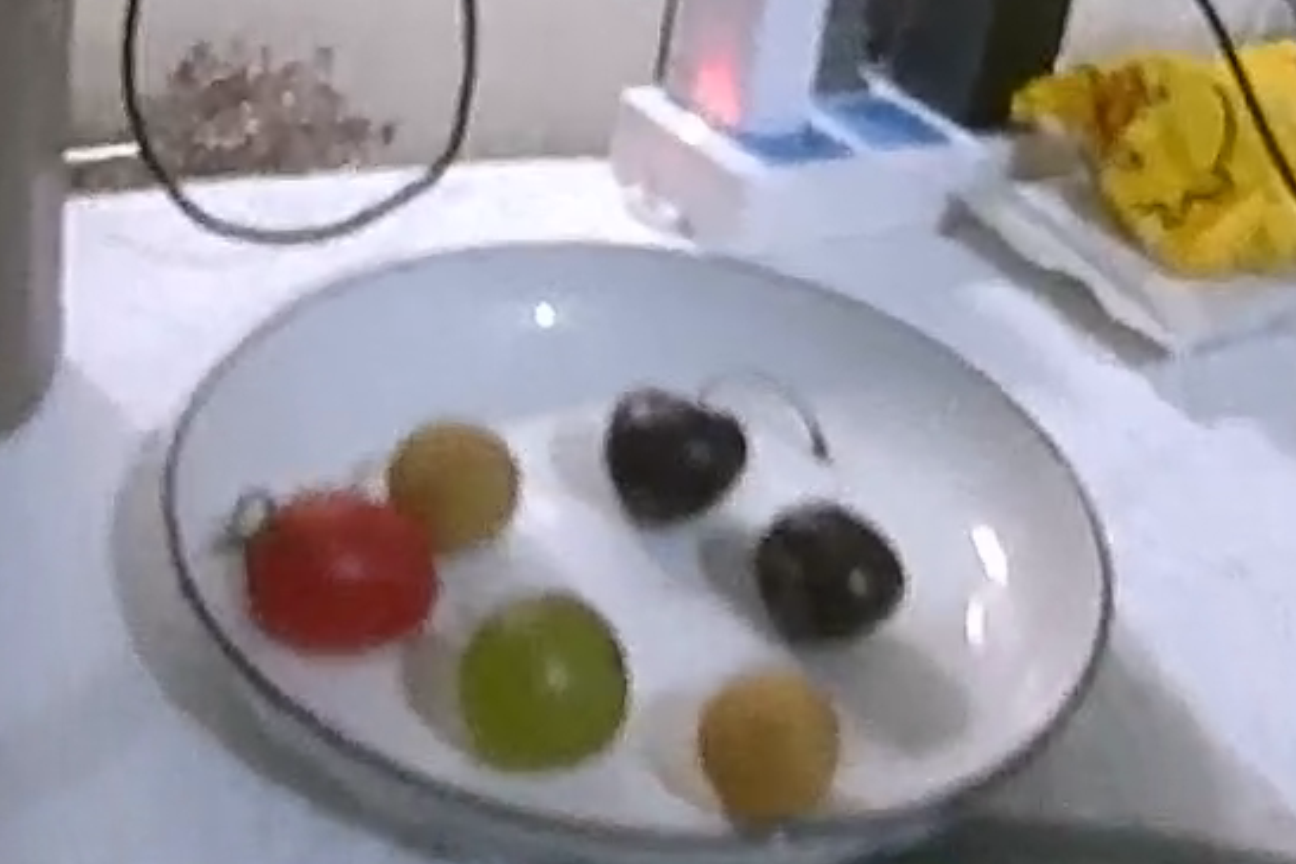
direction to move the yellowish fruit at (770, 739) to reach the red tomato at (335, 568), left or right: left
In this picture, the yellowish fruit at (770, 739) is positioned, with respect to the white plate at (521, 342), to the right.
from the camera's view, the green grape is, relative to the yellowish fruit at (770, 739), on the left.
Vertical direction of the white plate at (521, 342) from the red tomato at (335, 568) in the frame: up
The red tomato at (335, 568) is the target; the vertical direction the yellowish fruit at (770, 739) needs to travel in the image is up.
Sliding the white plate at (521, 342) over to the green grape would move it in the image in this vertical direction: down.
